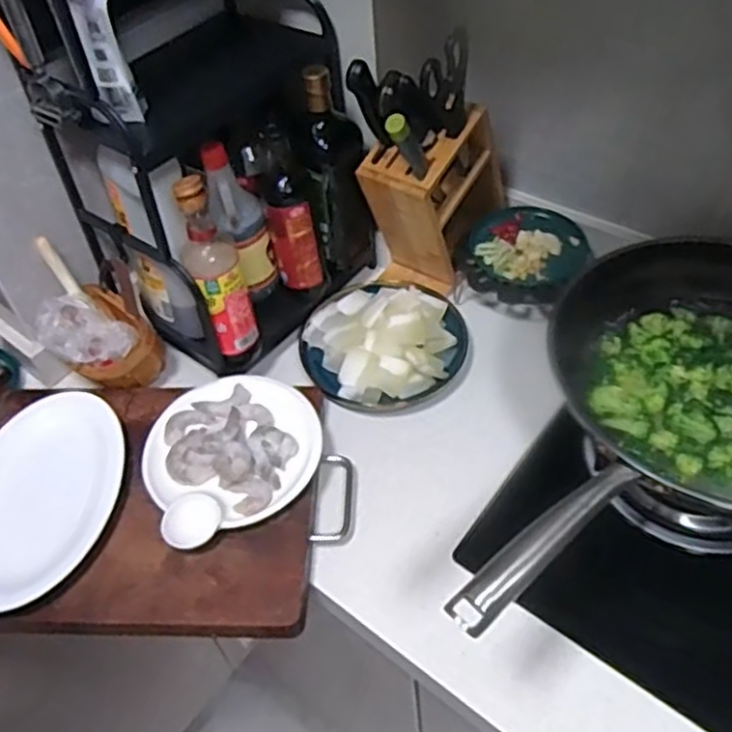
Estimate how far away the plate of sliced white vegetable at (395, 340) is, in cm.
91.4
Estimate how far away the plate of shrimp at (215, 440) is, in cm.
80.4
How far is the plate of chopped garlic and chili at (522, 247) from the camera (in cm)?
96.0
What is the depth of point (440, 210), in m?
0.910
